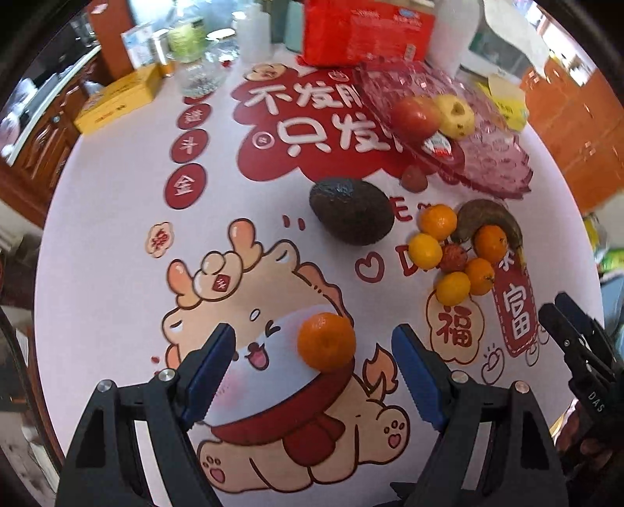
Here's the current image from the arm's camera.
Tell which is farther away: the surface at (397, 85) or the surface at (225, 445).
the surface at (397, 85)
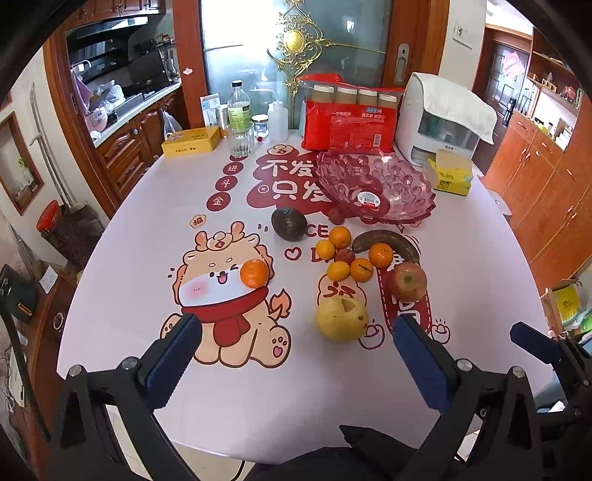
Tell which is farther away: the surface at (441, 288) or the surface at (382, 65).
the surface at (382, 65)
